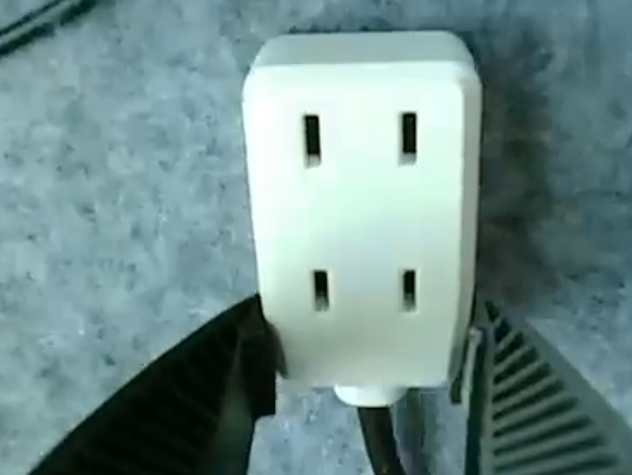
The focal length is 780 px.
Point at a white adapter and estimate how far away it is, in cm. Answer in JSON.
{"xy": [362, 122], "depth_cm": 9.9}
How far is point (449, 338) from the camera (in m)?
0.113
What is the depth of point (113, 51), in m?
0.114
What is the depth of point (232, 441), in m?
0.104
